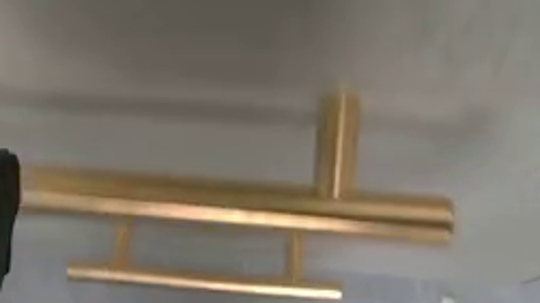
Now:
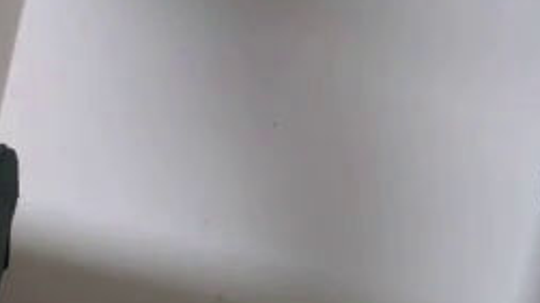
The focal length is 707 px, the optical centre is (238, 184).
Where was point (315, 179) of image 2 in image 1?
out of view
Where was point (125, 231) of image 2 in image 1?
out of view
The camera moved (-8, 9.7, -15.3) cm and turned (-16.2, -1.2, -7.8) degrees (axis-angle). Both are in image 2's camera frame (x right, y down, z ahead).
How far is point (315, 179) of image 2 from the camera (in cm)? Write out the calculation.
Same point in image 1: out of view, so can't triangulate
Depth ~ 38.2 cm
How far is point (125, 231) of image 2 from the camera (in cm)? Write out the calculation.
Same point in image 1: out of view, so can't triangulate
Depth ~ 38.5 cm
